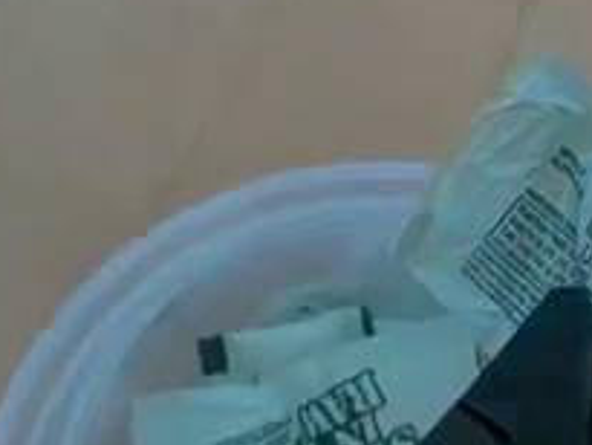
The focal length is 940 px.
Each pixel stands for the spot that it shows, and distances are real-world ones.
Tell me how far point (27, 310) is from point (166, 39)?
2.05 inches

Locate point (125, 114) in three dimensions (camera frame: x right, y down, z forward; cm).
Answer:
(-2.9, -1.9, 17.1)

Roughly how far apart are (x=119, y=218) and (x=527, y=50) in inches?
3.09

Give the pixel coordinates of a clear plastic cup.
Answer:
[183, 371]

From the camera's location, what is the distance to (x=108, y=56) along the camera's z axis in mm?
171

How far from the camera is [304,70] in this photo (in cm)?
17.0

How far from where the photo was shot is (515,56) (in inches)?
6.62

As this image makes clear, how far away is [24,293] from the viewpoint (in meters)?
0.171

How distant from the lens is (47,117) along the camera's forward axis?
17.1cm

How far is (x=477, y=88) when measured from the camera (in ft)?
0.552

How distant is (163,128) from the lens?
17.0 centimetres

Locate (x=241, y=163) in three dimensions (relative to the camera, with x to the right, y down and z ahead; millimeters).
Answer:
(-9, -11, 170)

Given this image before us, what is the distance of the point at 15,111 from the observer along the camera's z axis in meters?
0.171
